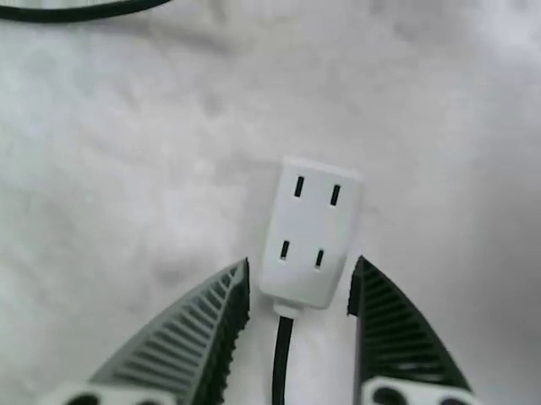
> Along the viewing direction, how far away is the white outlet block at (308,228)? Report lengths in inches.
Roughly 4.9 in from the viewpoint.
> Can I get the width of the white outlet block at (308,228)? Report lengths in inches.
1.0 in
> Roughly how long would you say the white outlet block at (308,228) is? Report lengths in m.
My estimate is 0.047 m.
